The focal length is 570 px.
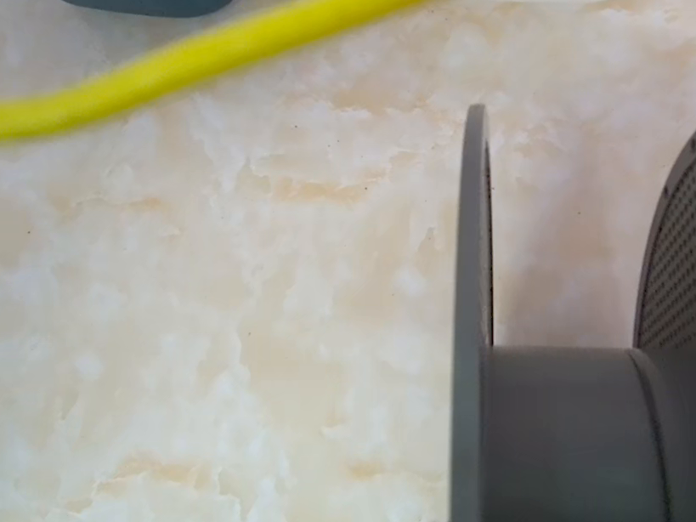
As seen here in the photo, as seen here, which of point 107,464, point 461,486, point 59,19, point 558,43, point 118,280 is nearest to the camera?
point 461,486

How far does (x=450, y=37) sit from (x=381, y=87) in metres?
0.046

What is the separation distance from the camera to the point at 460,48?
304mm

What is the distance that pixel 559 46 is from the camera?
0.286 metres

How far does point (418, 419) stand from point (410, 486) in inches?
1.09

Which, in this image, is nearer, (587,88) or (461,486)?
(461,486)

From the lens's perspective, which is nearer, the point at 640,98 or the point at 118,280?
the point at 640,98

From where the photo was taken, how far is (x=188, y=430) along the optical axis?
0.993ft

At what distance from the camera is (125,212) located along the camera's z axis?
347mm

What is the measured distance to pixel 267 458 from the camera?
0.939ft

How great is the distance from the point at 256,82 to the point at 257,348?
0.142 metres

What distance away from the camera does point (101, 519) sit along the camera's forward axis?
30.6cm

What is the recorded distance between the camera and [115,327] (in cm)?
33.0

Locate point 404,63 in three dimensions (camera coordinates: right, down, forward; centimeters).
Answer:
(3.3, -10.2, 31.3)

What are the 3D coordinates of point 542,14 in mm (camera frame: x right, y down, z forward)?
(107, -125, 293)

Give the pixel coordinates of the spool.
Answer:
[608,468]

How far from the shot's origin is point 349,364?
0.283 meters

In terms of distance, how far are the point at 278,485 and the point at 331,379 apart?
51 mm
